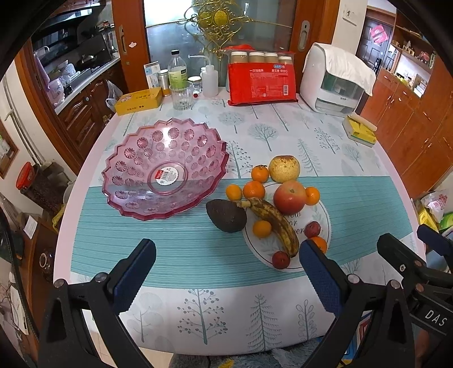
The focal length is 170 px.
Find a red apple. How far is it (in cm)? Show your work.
Pixel: (289, 197)
Edge pixels: (279, 186), (302, 209)
Size in pixels = sqrt((302 - 279)^2 + (209 - 186)^2) = 33 px
True size ≈ 6.3 cm
Depth = focal length * true size / size in pixels = 170 * 6.3 / 33 = 32.5 cm
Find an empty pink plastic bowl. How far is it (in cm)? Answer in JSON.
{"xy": [165, 170], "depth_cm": 40.0}
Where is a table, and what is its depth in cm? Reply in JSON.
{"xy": [354, 198], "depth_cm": 37.8}
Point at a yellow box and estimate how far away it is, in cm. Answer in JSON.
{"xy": [138, 100], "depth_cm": 52.8}
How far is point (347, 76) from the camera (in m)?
0.406
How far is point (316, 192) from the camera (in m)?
0.340
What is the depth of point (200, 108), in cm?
56.1
